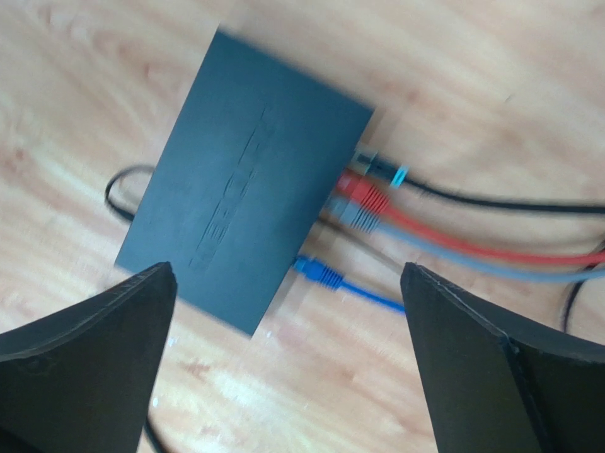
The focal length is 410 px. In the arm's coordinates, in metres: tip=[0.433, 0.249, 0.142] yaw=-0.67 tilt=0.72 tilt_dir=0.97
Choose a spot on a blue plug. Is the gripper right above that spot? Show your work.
Blue plug: at (316, 273)
Going straight down, the gripper lands at: (299, 227)
Offset right in the picture ≈ 0.010 m
Offset up in the picture ≈ -0.032 m
Picture right, in the arm's axes = (cos(yaw), sin(yaw)) = (cos(-0.67), sin(-0.67)) = (0.784, -0.621)
Picture up, in the arm's axes = (-sin(yaw), cos(yaw)) = (0.621, 0.784)
Move = offset right × picture right + offset up × picture up = 0.010 × (0.784, -0.621) + (-0.032) × (0.621, 0.784) = (-0.012, -0.031) m
New position = tip + move = (0.433, 0.249) + (-0.012, -0.031) = (0.421, 0.218) m
Length of the move = √((-0.012)² + (-0.031)²) = 0.033 m
Lined up (within 0.02 m)? 0.033 ≥ 0.02, so no
